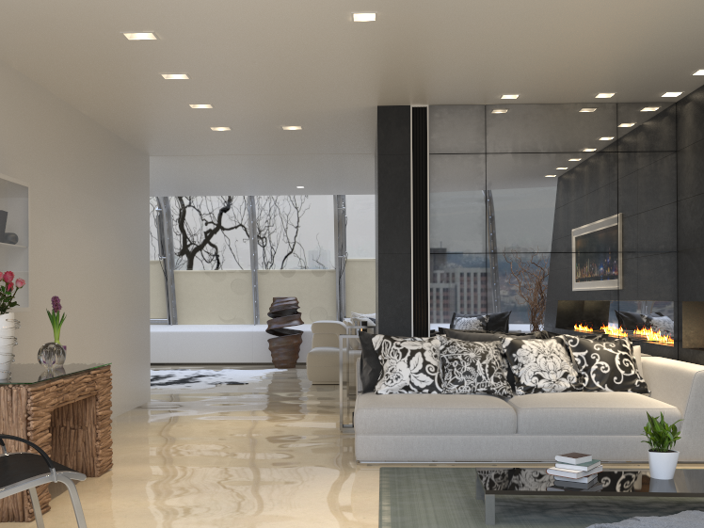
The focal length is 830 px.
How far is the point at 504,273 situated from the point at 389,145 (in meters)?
1.51

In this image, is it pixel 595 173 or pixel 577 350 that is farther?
pixel 595 173

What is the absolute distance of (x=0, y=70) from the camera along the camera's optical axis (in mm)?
5911

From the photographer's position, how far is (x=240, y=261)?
15255mm

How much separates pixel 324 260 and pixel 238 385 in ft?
13.9

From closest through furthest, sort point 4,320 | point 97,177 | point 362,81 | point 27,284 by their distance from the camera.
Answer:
1. point 4,320
2. point 27,284
3. point 362,81
4. point 97,177

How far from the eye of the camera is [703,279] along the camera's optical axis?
22.2ft

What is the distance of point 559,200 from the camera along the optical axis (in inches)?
290

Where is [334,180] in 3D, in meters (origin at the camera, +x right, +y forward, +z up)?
(-0.25, 12.05, 1.20)

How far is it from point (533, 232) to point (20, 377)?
4.47 metres

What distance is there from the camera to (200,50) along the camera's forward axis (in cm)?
575

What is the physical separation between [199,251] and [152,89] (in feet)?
28.2

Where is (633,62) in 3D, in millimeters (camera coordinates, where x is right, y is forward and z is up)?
(2045, 6152, 1459)

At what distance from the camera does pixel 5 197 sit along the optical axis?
556cm

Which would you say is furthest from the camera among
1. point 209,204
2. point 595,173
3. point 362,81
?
point 209,204

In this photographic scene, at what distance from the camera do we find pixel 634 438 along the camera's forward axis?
5.89m

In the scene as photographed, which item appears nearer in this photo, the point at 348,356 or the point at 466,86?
the point at 466,86

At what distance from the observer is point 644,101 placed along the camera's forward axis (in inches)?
289

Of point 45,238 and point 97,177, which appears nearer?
point 45,238

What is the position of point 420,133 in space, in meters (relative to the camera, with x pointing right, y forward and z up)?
(0.60, 7.43, 1.15)

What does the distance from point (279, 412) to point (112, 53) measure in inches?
170

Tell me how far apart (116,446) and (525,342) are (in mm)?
3427

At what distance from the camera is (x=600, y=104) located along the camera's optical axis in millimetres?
7396
